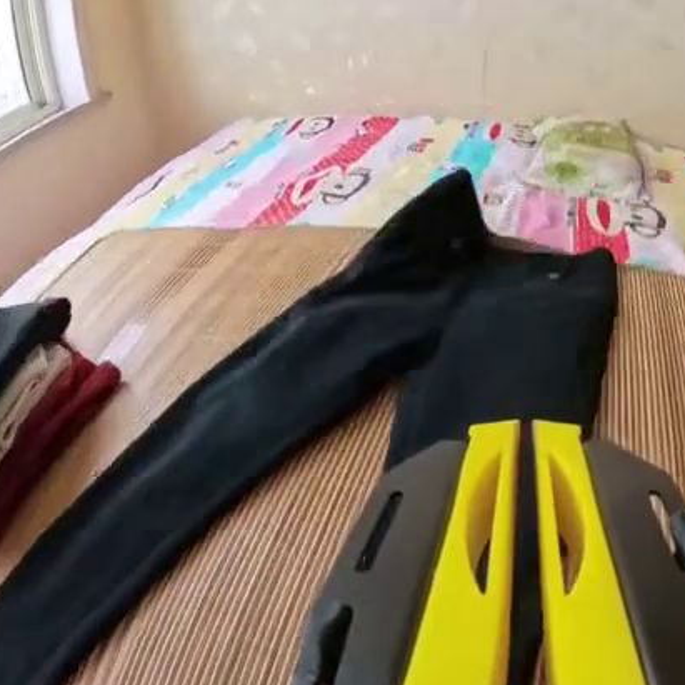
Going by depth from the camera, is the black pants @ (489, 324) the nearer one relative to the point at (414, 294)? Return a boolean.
true
